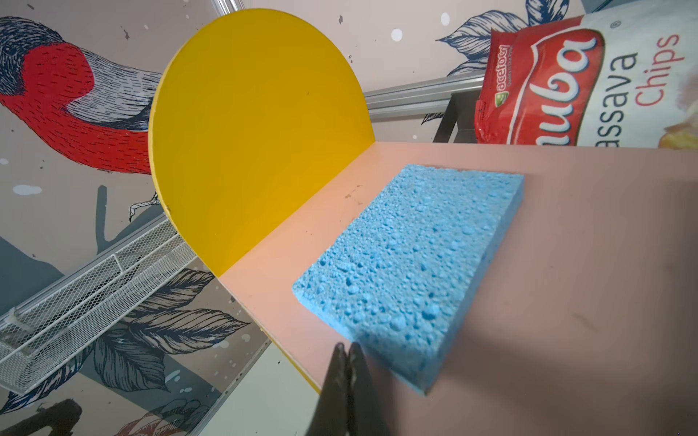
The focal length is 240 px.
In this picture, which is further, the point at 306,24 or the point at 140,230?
the point at 140,230

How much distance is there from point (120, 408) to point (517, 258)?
68.3 centimetres

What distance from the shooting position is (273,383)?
20.92 inches

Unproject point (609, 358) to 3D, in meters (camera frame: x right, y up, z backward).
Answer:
(0.086, -0.044, -0.080)

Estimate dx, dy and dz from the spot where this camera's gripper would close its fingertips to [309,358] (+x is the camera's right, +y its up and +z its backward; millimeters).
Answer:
(-16, -11, -17)

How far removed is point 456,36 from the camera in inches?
12.62

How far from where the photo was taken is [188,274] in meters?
0.511

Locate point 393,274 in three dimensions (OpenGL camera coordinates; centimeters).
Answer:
(2.1, -2.6, -11.5)

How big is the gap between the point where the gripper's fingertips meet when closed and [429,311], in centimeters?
3.6

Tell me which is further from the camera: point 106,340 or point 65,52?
point 106,340

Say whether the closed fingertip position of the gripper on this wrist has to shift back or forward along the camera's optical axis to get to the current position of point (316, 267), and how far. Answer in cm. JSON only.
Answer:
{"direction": "forward", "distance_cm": 3.8}

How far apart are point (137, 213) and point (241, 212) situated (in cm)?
39.3

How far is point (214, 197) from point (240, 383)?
22.06 inches

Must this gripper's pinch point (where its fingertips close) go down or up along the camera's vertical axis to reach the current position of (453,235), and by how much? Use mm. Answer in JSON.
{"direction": "up", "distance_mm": 41}

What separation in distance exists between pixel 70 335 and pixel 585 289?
557 millimetres

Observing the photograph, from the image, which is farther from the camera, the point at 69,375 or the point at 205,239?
the point at 69,375

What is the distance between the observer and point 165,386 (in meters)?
0.505

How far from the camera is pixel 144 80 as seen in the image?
416 mm

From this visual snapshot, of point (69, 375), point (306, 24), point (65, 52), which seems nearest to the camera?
point (306, 24)

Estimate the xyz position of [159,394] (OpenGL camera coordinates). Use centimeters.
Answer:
(-38.5, -34.5, -49.9)

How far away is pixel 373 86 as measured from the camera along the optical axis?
427 mm

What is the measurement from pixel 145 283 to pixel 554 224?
509mm

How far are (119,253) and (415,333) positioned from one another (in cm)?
49.2

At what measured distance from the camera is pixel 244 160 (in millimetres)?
174

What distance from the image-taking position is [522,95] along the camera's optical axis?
0.228 meters

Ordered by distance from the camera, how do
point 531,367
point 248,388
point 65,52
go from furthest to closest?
point 248,388 > point 65,52 > point 531,367

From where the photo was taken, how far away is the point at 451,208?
0.443 feet
